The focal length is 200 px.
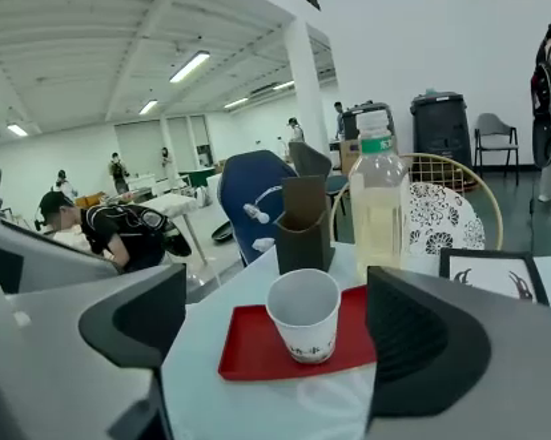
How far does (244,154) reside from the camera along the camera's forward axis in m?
1.027

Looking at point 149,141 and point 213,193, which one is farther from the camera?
point 149,141

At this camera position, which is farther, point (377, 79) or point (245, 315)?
point (377, 79)

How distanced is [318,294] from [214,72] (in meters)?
4.558

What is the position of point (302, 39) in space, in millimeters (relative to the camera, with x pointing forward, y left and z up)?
(1823, -350, 2183)

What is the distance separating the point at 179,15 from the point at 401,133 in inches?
125.14

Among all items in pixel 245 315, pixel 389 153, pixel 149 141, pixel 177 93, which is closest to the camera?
pixel 389 153

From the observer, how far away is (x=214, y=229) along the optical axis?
2.911 metres

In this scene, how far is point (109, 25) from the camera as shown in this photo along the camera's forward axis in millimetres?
1164

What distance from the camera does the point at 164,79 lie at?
306.3 centimetres

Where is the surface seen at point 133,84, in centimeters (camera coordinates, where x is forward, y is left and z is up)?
(284.5, 282.6, 249.7)

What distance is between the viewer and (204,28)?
6.007ft

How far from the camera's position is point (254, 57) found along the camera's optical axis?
116.88 inches

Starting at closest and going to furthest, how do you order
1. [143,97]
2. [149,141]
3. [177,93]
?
[143,97]
[177,93]
[149,141]

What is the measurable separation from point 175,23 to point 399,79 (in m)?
2.985

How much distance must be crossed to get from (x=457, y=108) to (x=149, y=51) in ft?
12.953

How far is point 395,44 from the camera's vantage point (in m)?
1.721

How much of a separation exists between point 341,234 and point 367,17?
9.461ft

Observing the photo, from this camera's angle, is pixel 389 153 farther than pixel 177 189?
No

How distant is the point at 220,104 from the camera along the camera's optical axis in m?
4.582

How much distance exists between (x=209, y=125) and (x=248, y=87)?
1.541 m

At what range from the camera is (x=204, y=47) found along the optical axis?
2.326 m

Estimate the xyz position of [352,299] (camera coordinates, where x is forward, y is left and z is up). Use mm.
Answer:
(272, -104, -113)
